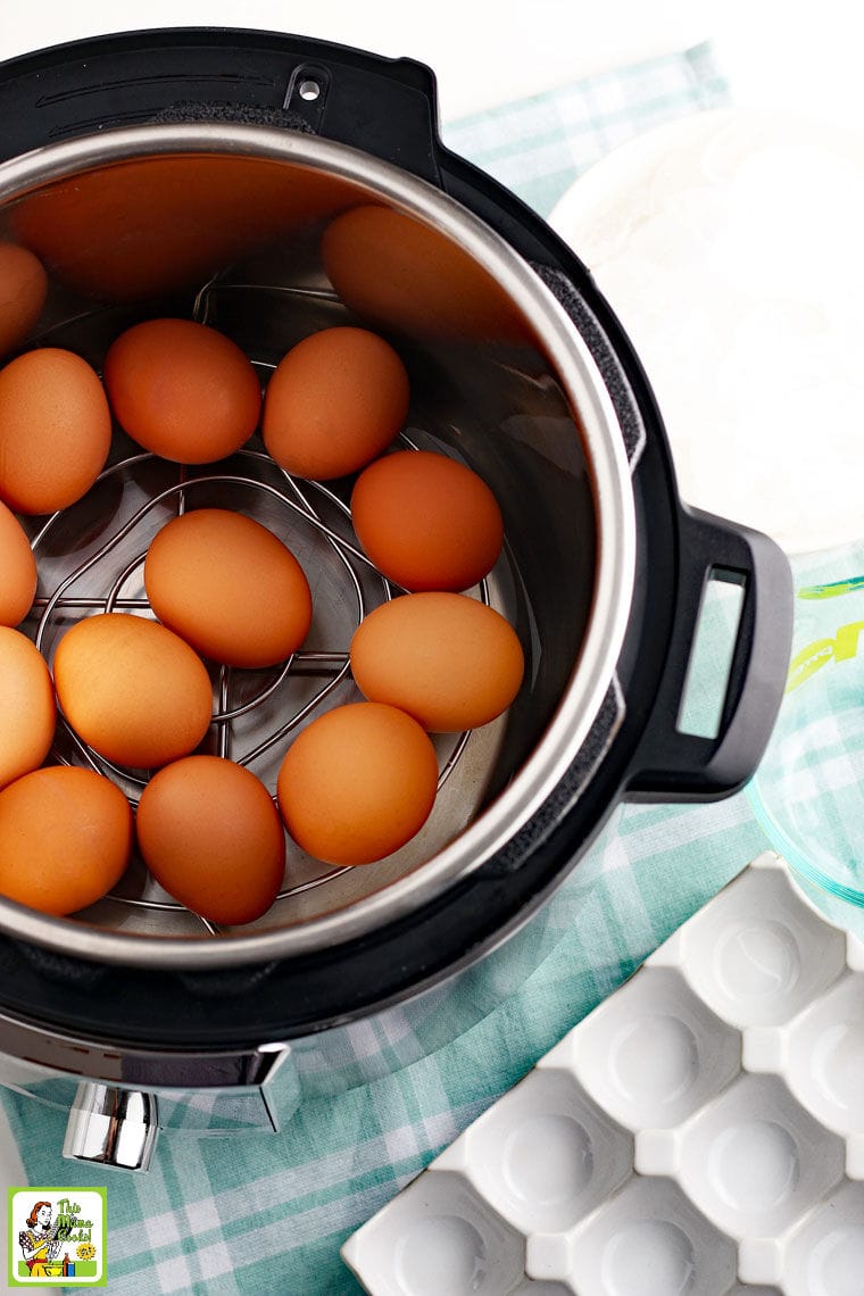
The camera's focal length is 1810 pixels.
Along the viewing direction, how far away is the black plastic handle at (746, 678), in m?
0.526 m
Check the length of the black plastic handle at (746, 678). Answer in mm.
81 mm
